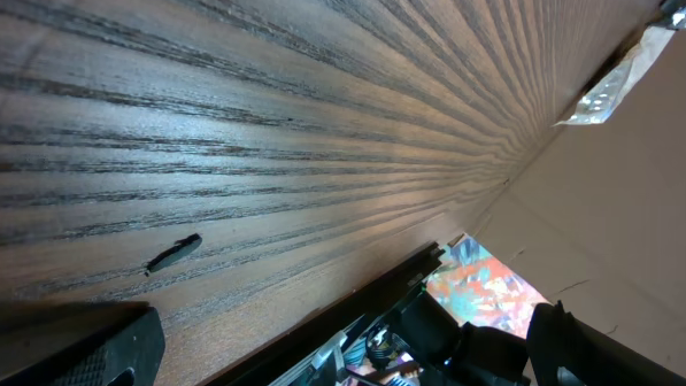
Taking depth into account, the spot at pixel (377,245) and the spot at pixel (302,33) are 19.8 centimeters apart.
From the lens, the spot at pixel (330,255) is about 18.3 centimeters away.
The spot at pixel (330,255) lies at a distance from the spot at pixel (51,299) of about 12.5 centimeters.
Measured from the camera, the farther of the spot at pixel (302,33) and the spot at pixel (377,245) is the spot at pixel (377,245).
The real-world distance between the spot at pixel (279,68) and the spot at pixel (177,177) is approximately 2.8 centimeters.
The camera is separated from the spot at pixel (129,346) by 8.1 centimeters.
